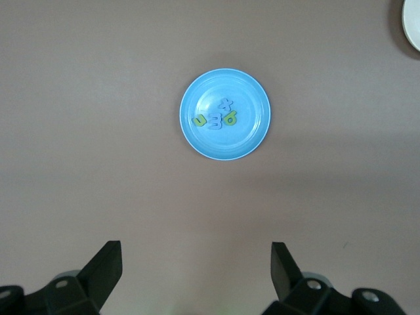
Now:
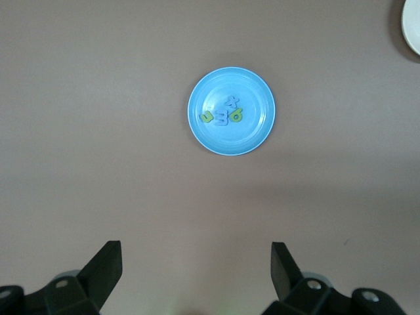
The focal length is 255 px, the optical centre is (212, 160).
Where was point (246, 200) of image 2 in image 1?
[242, 204]
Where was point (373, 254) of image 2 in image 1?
[372, 255]
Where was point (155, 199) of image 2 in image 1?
[150, 205]
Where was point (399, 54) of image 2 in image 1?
[399, 50]
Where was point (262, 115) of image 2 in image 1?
[257, 118]
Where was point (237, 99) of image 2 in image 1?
[231, 101]
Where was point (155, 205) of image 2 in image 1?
[149, 211]
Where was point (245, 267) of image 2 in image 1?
[243, 271]
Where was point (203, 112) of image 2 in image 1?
[196, 116]
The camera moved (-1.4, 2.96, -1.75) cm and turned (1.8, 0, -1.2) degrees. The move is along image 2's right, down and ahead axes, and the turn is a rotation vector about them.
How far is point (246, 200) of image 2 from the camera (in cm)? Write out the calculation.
In image 1: (242, 204)
Lens distortion: small
With the camera's turn undone = (242, 204) rotated by (-1.8, 0, 1.2) degrees = (241, 213)
Shift in y = 213 - 200 = 13 px
Pixels from centre = 213 - 160 = 53 px
Depth = (focal length × move down - pixels from centre × move ahead) / shift = (255 × 2.96 - 53 × (-1.75)) / 13 = (754.8 - (-92.75)) / 13 = 847.55 / 13 = 65.2 cm
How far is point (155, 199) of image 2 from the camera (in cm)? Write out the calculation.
In image 1: (150, 205)
Lens distortion: small
With the camera's turn undone = (150, 205) rotated by (-1.8, 0, 1.2) degrees = (149, 212)
Shift in y = 212 - 199 = 13 px
Pixels from centre = 212 - 160 = 52 px
Depth = (focal length × move down - pixels from centre × move ahead) / shift = (255 × 2.96 - 52 × (-1.75)) / 13 = (754.8 - (-91)) / 13 = 845.8 / 13 = 65.1 cm
